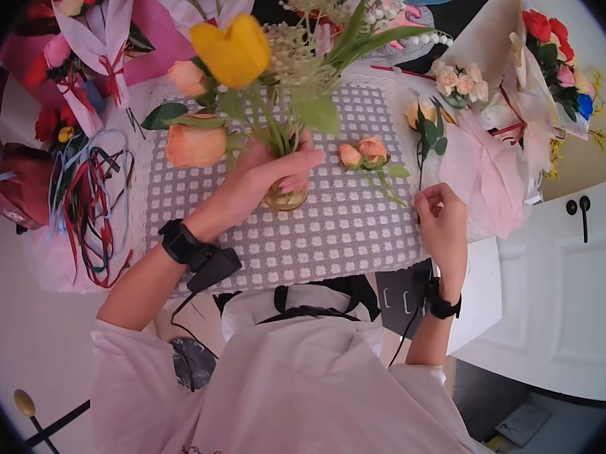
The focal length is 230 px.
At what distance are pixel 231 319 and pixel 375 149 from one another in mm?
488

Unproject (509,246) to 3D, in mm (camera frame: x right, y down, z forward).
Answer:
(850, 81, 672)

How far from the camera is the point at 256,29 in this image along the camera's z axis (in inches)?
3.32

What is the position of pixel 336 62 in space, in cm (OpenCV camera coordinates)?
(2.4, -12.1, 13.9)

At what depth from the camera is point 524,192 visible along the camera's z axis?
0.396 metres

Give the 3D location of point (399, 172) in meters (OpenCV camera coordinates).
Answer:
(0.140, -0.080, 0.314)

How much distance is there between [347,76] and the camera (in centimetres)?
37.3

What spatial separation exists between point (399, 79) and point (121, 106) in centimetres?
52.5

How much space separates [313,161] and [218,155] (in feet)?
0.288

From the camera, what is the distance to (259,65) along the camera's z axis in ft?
0.336

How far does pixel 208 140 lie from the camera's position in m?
0.142

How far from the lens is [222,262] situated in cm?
24.6

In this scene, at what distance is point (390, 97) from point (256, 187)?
0.345m

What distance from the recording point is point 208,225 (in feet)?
0.740

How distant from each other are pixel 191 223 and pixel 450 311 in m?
0.368

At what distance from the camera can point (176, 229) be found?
22.0 centimetres

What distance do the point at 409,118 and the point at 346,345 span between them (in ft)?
1.523

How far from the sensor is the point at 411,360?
365 mm

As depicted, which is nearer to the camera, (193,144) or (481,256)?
(193,144)
